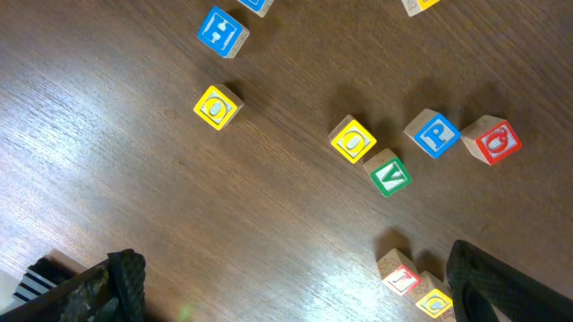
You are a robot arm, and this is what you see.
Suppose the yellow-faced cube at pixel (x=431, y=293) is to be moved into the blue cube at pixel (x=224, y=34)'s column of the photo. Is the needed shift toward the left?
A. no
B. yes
B. yes
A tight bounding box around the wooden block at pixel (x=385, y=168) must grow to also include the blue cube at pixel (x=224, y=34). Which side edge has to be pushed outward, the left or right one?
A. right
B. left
B. left
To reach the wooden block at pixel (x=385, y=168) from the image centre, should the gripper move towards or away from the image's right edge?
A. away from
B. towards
B. towards
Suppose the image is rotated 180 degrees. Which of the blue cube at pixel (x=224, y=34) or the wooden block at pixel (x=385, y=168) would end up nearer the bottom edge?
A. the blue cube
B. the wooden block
A. the blue cube
